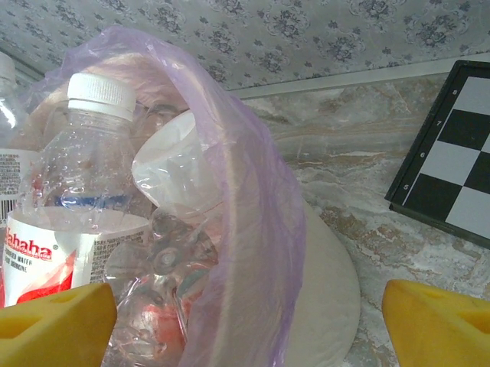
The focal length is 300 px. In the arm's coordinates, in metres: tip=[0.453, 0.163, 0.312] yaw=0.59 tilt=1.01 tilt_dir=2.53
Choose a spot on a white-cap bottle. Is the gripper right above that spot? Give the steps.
White-cap bottle: pixel (72, 215)
Spot straight below the gripper: (249, 296)
Gap right in the image ≈ -0.083 m
Gap up in the image ≈ 0.039 m
Image right, in the arm's axes = (cos(yaw), sin(yaw)) = (cos(0.59), sin(0.59)) = (0.831, 0.556)
Image up, in the arm's axes = (-sin(yaw), cos(yaw)) = (-0.556, 0.831)
Move = gap right × image right + gap up × image up = -0.083 × (0.831, 0.556) + 0.039 × (-0.556, 0.831) = (-0.091, -0.014) m
Goal = tip + move = (0.453, 0.163) + (-0.091, -0.014) = (0.362, 0.149) m
Distance to move = √((-0.091)² + (-0.014)²) = 0.092 m
Lined up (within 0.02 m)? 0.092 ≥ 0.02, so no
